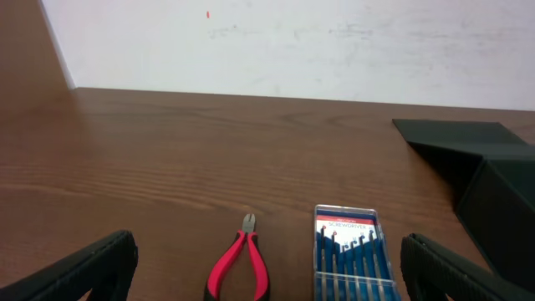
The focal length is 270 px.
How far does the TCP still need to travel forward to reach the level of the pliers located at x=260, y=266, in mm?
108

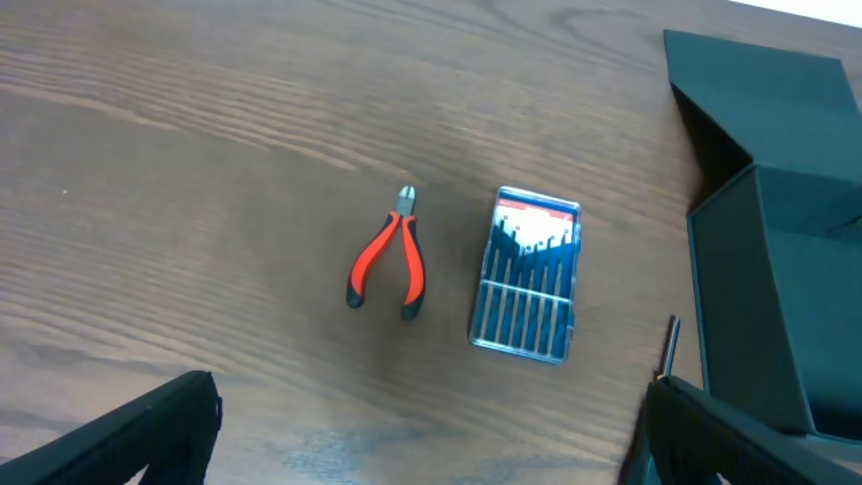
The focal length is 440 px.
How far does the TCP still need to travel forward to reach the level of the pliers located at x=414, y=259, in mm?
223

